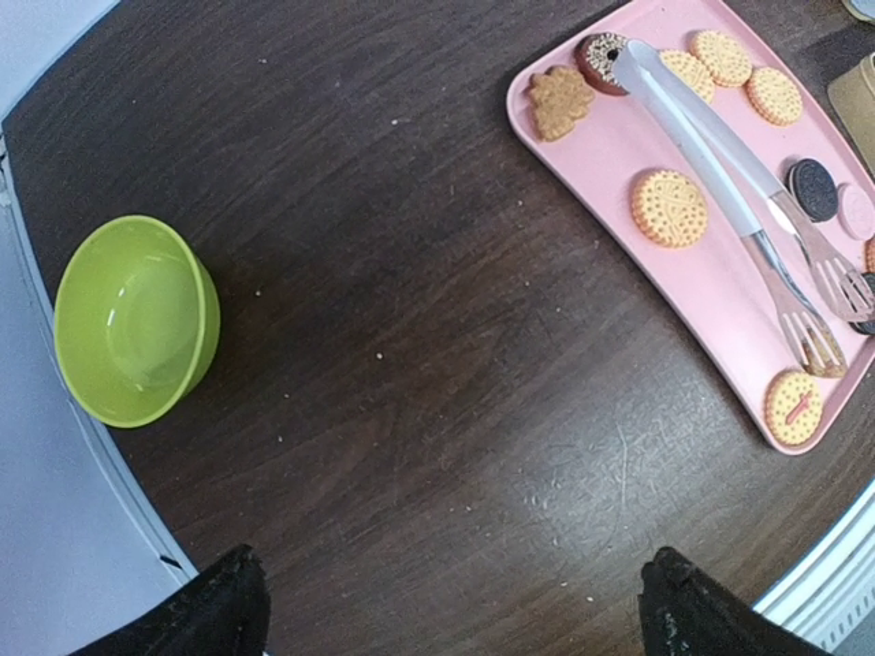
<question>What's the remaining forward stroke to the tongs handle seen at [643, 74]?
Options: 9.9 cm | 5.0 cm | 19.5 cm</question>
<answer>19.5 cm</answer>
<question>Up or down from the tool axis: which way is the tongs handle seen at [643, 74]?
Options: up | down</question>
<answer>up</answer>
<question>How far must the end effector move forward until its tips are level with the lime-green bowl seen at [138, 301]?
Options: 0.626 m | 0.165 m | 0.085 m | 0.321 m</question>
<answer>0.165 m</answer>
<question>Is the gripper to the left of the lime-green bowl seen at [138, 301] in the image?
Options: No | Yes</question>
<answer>No</answer>
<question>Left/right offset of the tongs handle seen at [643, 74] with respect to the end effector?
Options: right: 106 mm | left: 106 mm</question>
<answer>right: 106 mm</answer>
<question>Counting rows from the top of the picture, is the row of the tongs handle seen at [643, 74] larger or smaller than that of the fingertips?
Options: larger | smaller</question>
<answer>smaller</answer>
